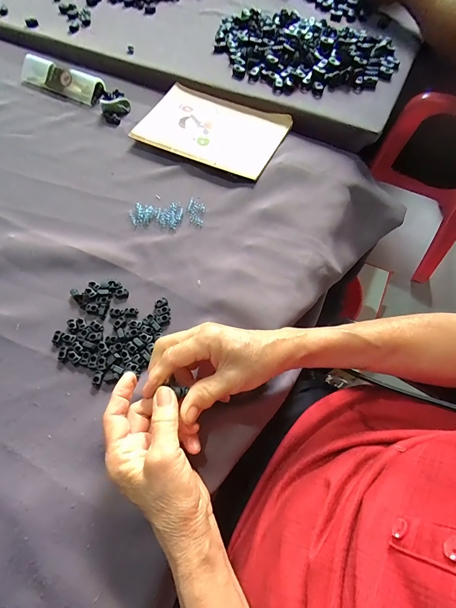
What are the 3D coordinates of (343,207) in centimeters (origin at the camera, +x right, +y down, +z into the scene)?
(15.7, -13.2, 43.4)

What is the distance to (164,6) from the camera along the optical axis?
0.653 meters

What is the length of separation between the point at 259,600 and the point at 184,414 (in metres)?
0.151

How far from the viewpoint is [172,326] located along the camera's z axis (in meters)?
0.348

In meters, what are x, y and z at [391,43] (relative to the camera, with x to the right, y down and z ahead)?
(0.277, -0.443, 0.540)

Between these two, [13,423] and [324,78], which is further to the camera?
[324,78]

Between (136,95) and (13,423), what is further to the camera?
(136,95)

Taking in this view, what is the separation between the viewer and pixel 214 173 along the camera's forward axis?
45.4 cm

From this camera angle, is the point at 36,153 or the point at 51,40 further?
the point at 51,40

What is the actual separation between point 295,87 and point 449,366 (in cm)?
45.2

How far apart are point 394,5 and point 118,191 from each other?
616 mm

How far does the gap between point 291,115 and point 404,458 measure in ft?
1.544

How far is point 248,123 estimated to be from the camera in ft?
1.630

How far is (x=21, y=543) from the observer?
0.254 metres

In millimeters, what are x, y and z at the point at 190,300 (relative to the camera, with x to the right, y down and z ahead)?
(-43, -4, 360)

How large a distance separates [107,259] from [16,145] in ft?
0.901

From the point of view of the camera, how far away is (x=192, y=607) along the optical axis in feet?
0.667

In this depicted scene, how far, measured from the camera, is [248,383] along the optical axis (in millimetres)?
273

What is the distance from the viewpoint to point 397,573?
0.649 ft

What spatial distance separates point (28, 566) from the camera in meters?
0.249

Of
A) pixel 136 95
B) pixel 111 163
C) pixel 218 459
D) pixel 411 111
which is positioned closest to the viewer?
pixel 218 459

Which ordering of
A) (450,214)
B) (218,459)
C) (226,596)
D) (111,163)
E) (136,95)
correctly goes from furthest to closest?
(450,214)
(136,95)
(111,163)
(218,459)
(226,596)

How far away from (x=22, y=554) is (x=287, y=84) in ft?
2.114
